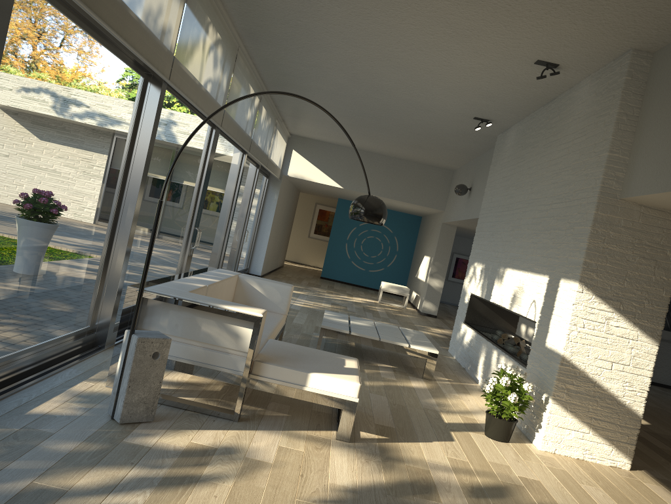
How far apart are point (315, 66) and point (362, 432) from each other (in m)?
4.32

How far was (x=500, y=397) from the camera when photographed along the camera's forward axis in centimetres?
434

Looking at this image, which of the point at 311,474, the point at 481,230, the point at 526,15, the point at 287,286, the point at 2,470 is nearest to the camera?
the point at 2,470

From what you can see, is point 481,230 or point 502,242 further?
point 481,230

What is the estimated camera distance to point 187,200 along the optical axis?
588 cm

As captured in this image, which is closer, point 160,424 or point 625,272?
point 160,424

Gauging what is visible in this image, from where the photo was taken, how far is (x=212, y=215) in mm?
7139

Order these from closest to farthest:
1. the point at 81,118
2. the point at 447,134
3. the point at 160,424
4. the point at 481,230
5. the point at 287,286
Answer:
the point at 160,424
the point at 81,118
the point at 287,286
the point at 481,230
the point at 447,134

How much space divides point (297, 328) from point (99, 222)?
138 inches

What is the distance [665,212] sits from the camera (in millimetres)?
4292

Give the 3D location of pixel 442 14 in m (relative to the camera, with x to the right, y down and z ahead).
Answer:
(0.82, -1.76, 4.44)

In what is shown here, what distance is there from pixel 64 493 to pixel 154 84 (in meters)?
3.03

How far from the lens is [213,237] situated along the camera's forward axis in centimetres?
749

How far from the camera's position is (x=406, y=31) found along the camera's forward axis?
16.2 feet

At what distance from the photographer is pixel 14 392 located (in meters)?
3.17

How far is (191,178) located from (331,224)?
13.5m

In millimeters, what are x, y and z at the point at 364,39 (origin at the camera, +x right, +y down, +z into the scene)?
(264, -1897, 5372)

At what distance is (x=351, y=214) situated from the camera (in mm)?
4153

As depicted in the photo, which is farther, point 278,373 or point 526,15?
point 526,15

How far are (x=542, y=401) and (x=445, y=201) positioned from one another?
7.86 metres

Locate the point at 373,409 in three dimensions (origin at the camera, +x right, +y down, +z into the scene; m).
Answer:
(0.29, 1.25, 4.41)

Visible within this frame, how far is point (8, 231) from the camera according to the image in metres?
3.04

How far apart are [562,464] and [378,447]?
4.79ft
